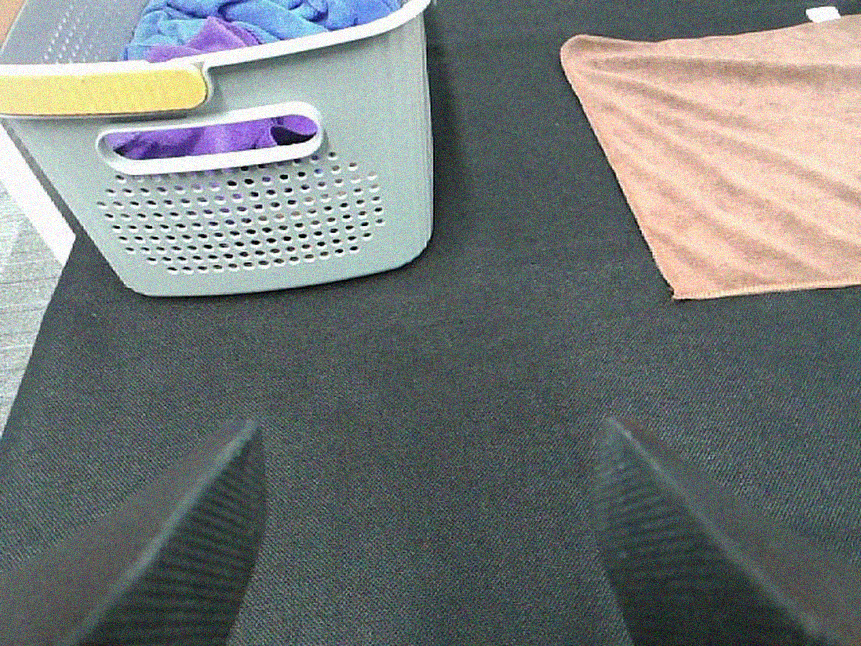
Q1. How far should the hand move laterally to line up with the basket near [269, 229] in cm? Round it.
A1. 10 cm left

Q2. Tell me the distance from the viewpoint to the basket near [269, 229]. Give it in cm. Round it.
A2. Approximately 43 cm

